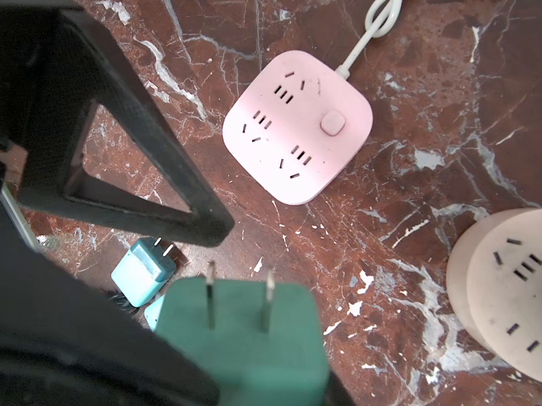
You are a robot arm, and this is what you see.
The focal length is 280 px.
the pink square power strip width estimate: 9.9 cm
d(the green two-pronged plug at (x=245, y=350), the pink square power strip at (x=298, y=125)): 18.4 cm
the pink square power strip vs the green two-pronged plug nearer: The green two-pronged plug
